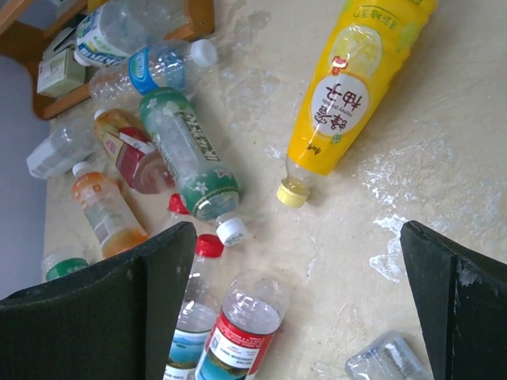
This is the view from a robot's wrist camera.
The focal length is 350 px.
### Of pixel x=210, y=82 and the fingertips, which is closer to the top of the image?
pixel x=210, y=82

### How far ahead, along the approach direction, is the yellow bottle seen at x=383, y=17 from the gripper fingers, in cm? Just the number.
18.1

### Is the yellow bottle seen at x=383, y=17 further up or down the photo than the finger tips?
up

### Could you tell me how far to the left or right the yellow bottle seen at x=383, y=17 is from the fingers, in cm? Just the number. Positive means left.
-6.4

